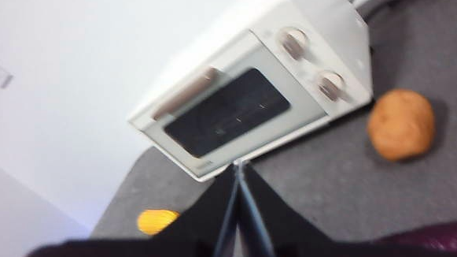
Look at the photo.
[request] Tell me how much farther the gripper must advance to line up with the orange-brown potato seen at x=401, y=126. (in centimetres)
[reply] I'd say 21.6 centimetres.
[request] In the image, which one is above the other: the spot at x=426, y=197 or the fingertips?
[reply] In the image, the fingertips are above the spot at x=426, y=197.
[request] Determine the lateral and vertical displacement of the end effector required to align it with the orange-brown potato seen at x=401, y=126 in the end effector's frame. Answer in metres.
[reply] The gripper should go 0.164 metres to the right and 0.083 metres down.
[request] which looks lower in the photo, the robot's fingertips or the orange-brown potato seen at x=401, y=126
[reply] In the photo, the robot's fingertips appear lower than the orange-brown potato seen at x=401, y=126.
